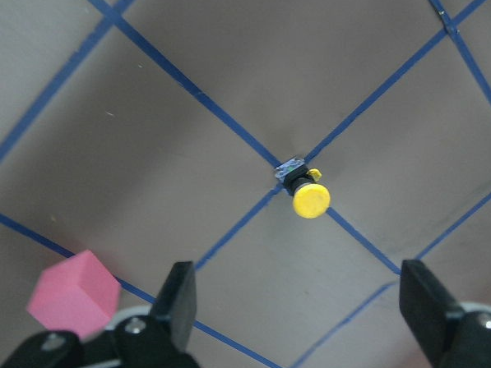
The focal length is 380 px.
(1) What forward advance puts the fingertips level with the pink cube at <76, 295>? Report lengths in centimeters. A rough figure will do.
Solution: 20 cm
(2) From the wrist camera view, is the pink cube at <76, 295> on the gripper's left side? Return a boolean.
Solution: true
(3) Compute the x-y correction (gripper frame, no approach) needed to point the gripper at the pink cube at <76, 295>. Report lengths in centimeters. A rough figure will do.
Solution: left 21 cm; down 12 cm
